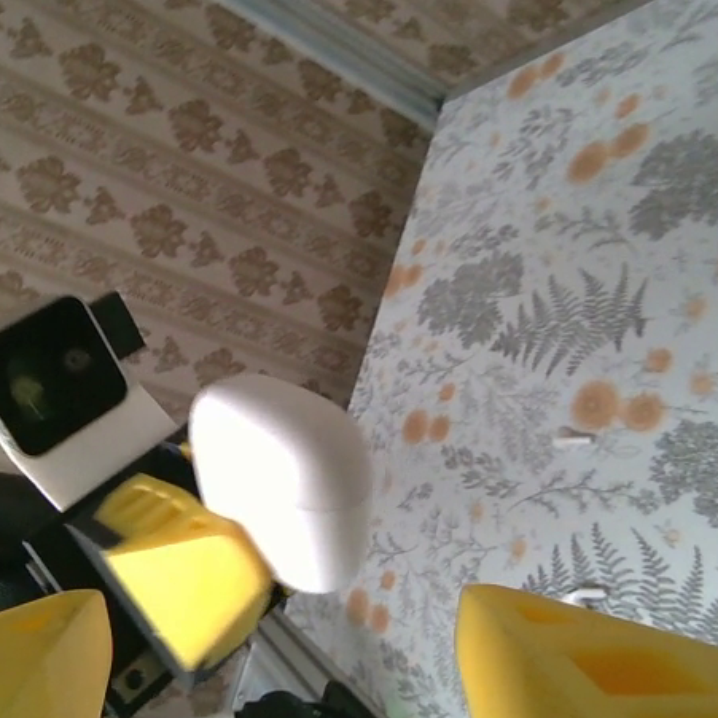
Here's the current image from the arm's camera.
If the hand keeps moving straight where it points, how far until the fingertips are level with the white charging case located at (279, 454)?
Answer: 3.2 centimeters
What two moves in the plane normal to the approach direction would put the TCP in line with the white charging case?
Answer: 0.0 centimeters to the left, 0.9 centimeters up
